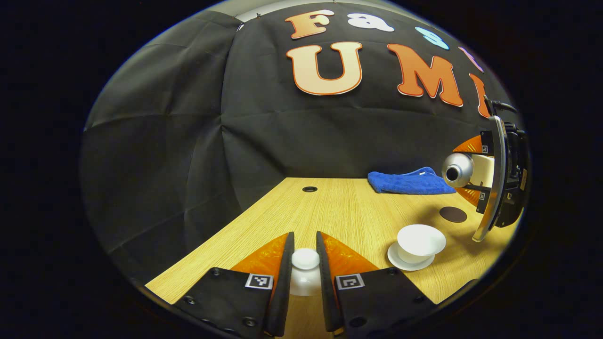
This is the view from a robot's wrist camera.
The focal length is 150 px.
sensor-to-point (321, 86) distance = 49.7 cm.
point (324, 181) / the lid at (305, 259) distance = 54.5 cm.
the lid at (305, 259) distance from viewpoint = 10.1 cm.
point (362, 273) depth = 6.4 cm.
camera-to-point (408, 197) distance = 40.9 cm.
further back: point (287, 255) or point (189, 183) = Point (189, 183).
